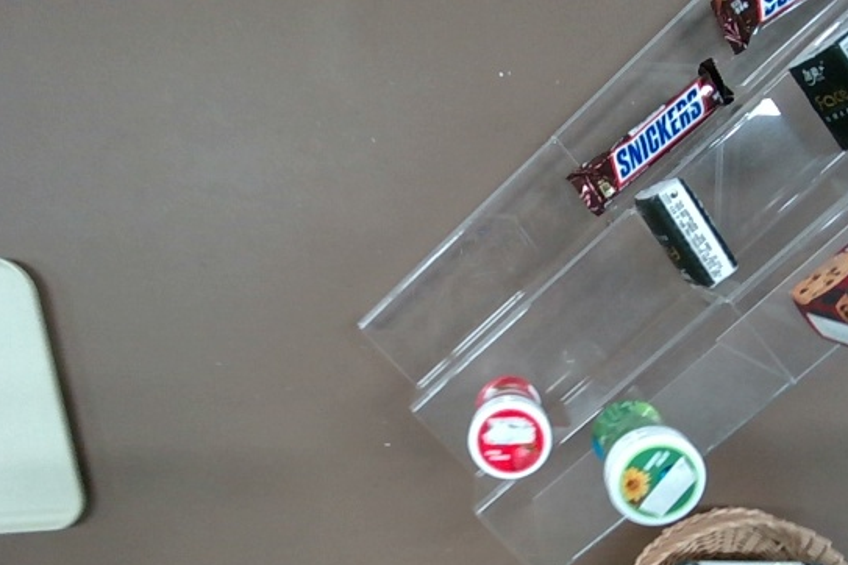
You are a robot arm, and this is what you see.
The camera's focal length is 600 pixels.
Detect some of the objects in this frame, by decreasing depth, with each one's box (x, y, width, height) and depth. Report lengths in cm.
- chocolate bar: [567, 59, 167, 156], 48.6 cm
- chocolate bar: [636, 179, 101, 108], 39.8 cm
- white jar with red lid: [469, 376, 84, 103], 39.4 cm
- white jar with green lid: [592, 401, 114, 125], 33.5 cm

